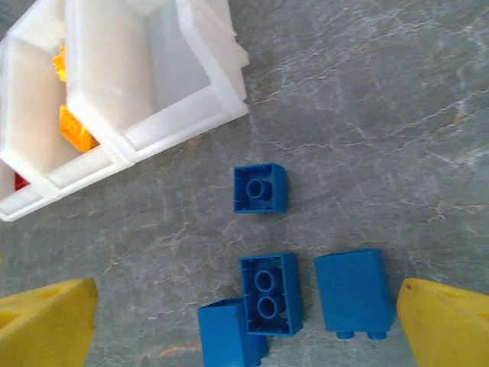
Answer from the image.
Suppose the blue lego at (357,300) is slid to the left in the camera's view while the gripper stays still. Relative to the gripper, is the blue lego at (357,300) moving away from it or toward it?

Toward it.

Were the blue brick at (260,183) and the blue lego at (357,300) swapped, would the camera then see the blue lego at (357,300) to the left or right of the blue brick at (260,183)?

Left.

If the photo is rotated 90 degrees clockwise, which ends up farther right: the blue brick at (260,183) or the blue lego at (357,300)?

The blue brick.

